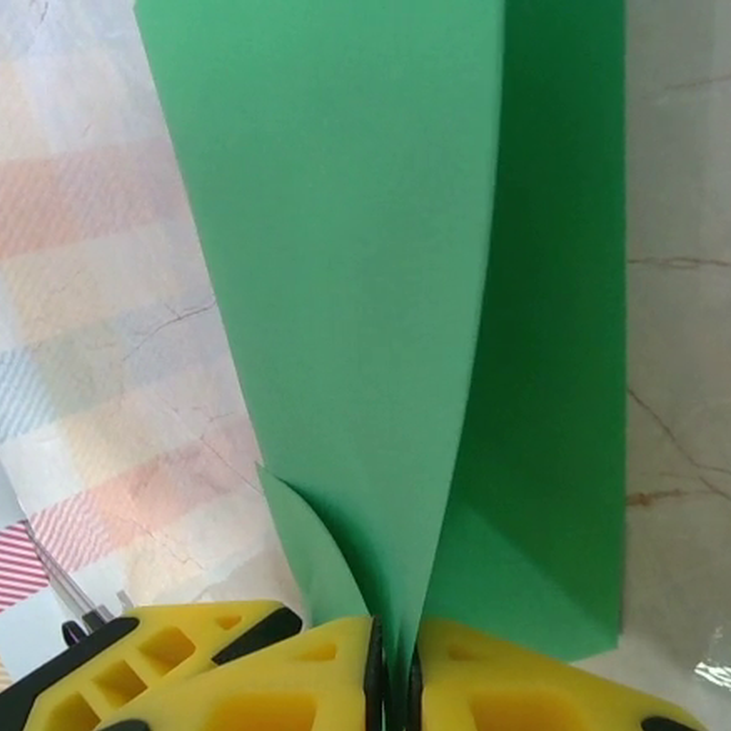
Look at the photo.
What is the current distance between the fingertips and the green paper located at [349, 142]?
2.9 inches
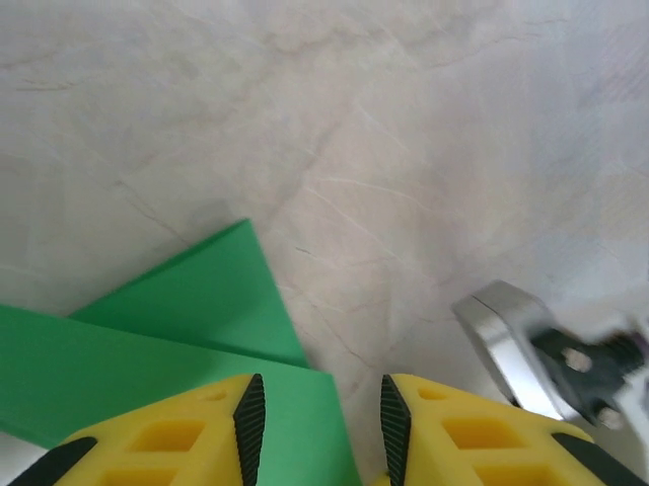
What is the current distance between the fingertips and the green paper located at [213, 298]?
1.7 inches
